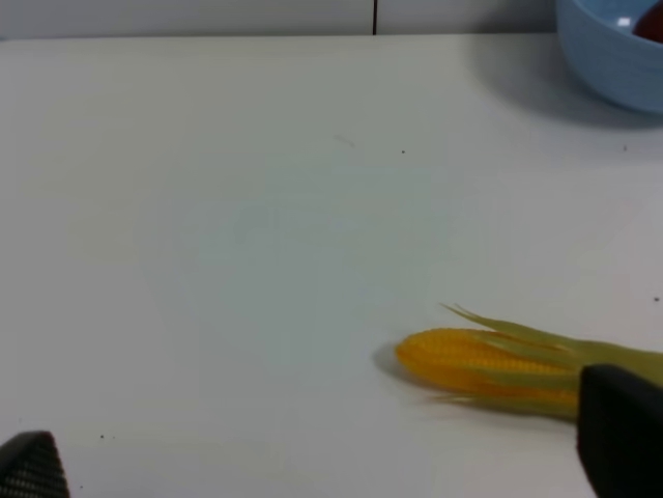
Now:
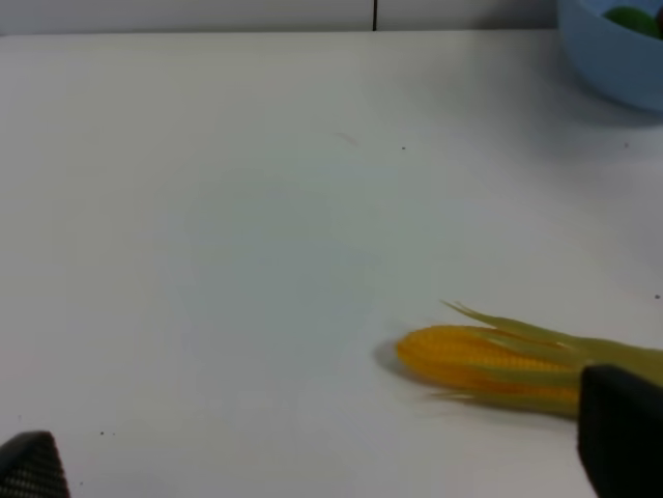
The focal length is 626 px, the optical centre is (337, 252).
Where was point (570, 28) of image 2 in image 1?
[569, 32]
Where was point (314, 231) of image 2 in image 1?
[314, 235]
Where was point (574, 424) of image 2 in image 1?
[573, 427]
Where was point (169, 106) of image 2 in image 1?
[170, 110]
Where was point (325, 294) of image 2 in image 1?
[325, 297]
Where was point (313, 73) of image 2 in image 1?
[313, 77]
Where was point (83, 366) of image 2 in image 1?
[83, 369]
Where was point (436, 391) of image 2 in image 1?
[436, 394]
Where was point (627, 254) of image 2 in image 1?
[627, 257]
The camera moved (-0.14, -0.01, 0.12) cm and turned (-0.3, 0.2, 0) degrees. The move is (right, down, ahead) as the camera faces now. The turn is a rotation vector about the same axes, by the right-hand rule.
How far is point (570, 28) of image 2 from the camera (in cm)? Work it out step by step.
In image 1: (569, 32)
Lens distortion: small
Corrected for the turn = (569, 32) rotated by (0.3, -0.2, 0) degrees = (567, 29)
Shift in x = 567 - 570 = -3 px, too small to triangulate
Depth by eye: about 57.4 cm
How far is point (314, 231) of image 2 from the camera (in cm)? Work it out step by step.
In image 1: (314, 235)
Lens distortion: small
Corrected for the turn = (314, 235) rotated by (0.3, -0.2, 0) degrees = (312, 232)
Shift in x = 312 - 314 = -2 px, too small to triangulate
Depth by eye: about 50.7 cm
